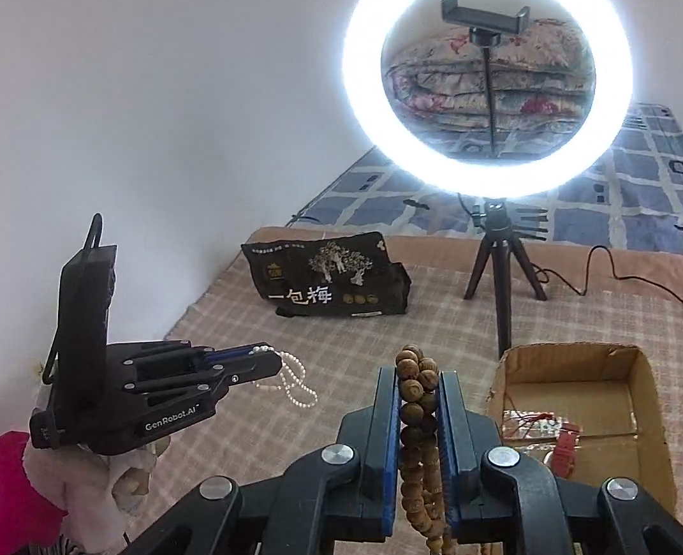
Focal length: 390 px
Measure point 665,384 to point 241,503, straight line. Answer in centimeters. 48.5 centimeters
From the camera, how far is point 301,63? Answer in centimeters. 91.0 centimeters
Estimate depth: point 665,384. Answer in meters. 0.334 meters
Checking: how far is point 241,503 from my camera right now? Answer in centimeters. 7.1 centimeters
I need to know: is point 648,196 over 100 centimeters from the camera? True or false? false
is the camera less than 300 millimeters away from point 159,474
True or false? false
